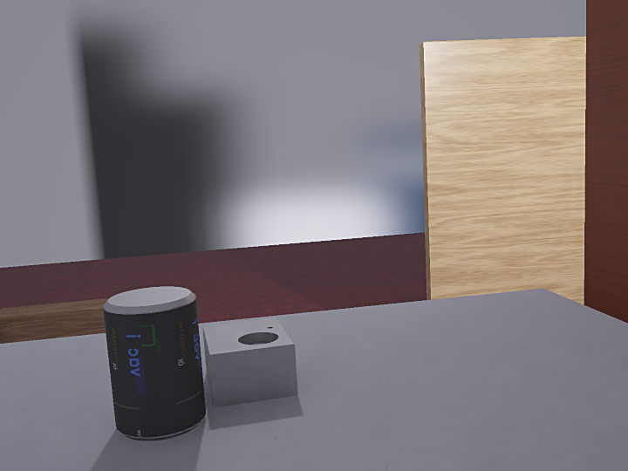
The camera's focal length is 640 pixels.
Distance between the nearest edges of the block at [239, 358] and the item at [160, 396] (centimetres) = 1.0
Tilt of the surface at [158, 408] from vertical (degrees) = 0
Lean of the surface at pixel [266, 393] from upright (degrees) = 0
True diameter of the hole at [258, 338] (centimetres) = 3.8
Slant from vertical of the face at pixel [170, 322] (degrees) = 0
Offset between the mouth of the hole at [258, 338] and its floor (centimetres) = 0.9
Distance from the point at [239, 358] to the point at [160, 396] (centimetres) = 8.6
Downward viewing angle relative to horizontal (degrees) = 9
